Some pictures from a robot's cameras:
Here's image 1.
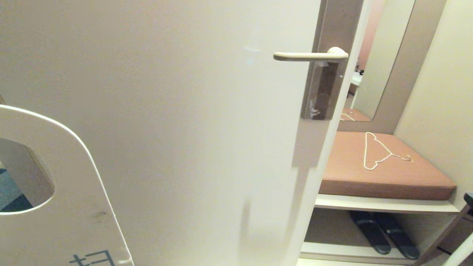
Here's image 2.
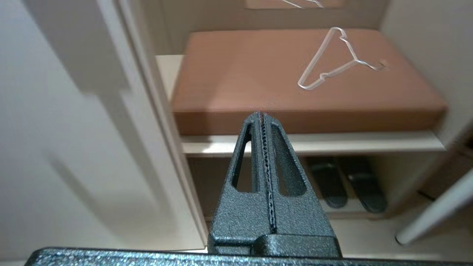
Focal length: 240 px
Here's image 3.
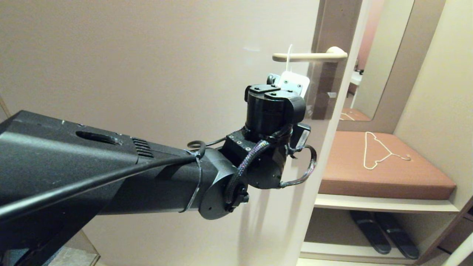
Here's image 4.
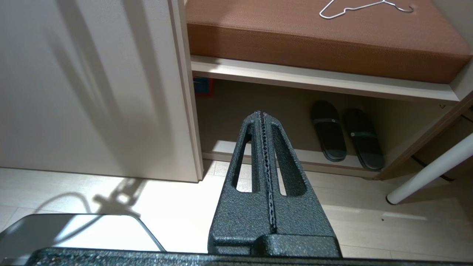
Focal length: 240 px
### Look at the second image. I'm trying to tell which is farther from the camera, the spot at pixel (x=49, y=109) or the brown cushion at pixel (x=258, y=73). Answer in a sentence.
Comparing the spot at pixel (x=49, y=109) with the brown cushion at pixel (x=258, y=73), the object at greater depth is the brown cushion at pixel (x=258, y=73).

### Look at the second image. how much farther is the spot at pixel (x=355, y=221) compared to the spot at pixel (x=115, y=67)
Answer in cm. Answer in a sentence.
The front-to-back separation from the spot at pixel (x=115, y=67) back to the spot at pixel (x=355, y=221) is 59.2 cm.

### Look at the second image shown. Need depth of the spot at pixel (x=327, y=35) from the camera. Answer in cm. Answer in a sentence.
The camera sees the spot at pixel (x=327, y=35) at a depth of 80.7 cm.

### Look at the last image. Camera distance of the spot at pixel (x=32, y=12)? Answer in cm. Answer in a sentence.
The spot at pixel (x=32, y=12) sits 38.8 cm from the camera.

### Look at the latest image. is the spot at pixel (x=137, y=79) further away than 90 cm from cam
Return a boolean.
False

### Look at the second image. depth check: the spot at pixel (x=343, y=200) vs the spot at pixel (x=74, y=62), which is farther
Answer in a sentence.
Depth comparison of the spot at pixel (x=343, y=200) and the spot at pixel (x=74, y=62): the farther is the spot at pixel (x=343, y=200).

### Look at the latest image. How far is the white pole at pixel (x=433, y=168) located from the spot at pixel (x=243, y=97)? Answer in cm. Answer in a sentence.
The estimated distance from the spot at pixel (x=243, y=97) to the white pole at pixel (x=433, y=168) is 68.0 cm.

